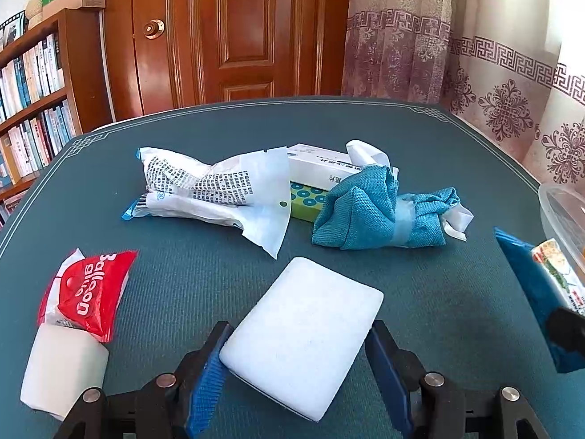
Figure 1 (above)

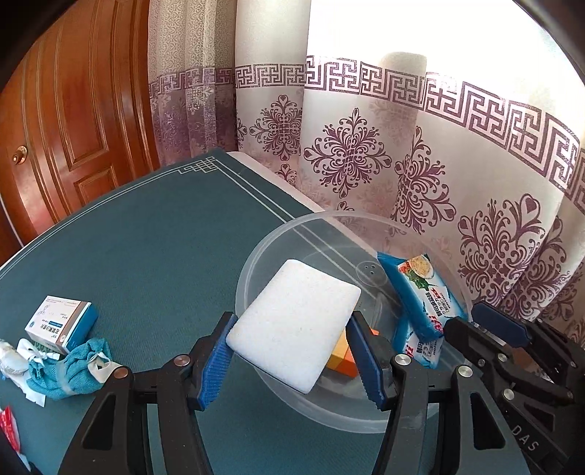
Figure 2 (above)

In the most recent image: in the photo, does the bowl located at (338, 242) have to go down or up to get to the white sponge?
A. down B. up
A. down

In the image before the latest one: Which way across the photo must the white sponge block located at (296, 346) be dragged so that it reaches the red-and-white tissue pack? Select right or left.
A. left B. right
A. left

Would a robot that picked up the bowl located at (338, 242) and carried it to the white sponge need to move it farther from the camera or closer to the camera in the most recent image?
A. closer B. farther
A. closer

